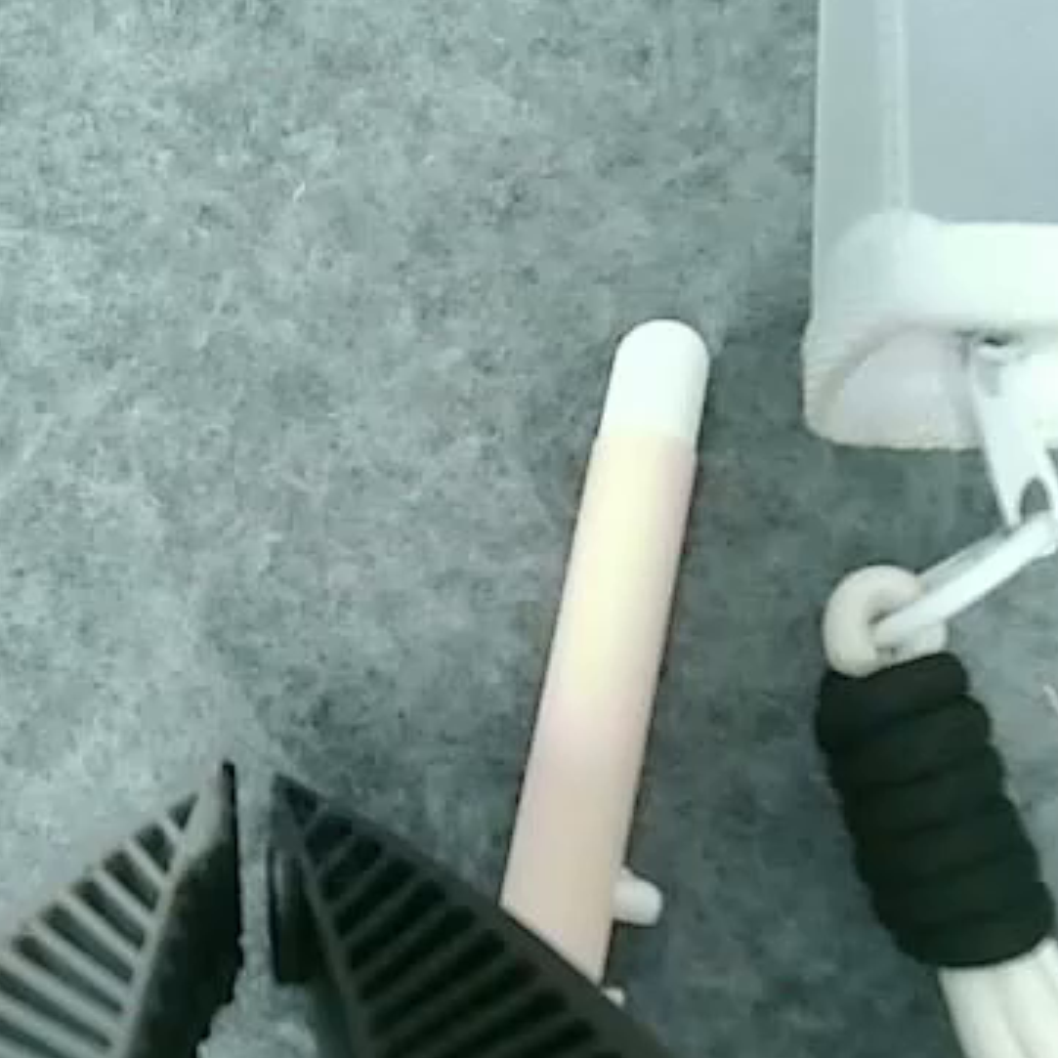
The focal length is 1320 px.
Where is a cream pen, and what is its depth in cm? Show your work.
Pixel: (605, 666)
Edges: (552, 640), (659, 654)
Apparent size = sqrt((659 - 552)^2 + (654 - 640)^2) = 108 px
Actual size ≈ 1.3 cm
Depth = focal length * actual size / apparent size = 1320 * 1.3 / 108 = 15.9 cm
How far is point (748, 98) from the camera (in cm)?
19.1
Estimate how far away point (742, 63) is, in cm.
19.2
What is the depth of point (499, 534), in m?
0.18
